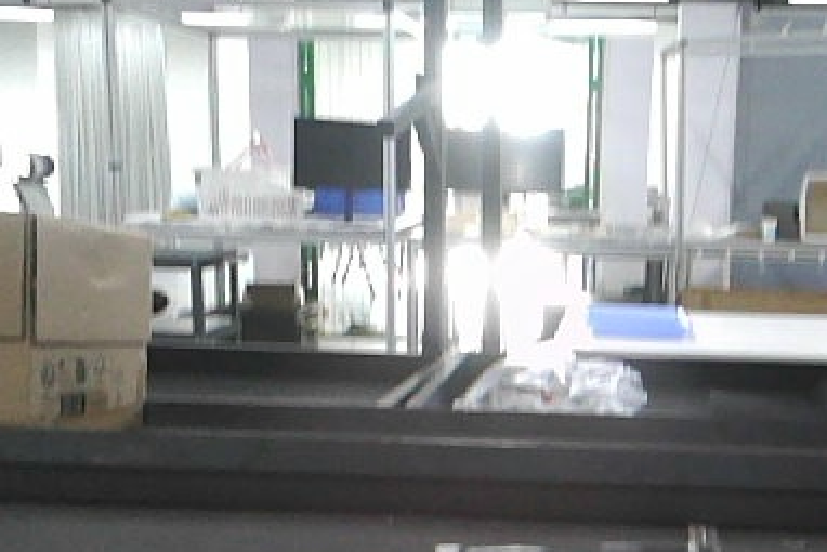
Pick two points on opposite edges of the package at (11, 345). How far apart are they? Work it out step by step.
Physical span ≈ 22.0 cm
Endpoints: (9, 425), (16, 215)
Span in pixels = √((16 - 9)² + (425 - 215)²) = 210 px
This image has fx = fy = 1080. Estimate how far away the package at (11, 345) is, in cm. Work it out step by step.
Distance = focal length × physical span / span in pixels = 1080 × 22.0 / 210 = 113.1 cm
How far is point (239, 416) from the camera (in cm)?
136.9
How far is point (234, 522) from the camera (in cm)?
104.9
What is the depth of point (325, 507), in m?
1.08
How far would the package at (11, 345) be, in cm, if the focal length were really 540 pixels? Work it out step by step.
Distance = focal length × physical span / span in pixels = 540 × 22.0 / 210 = 56.6 cm
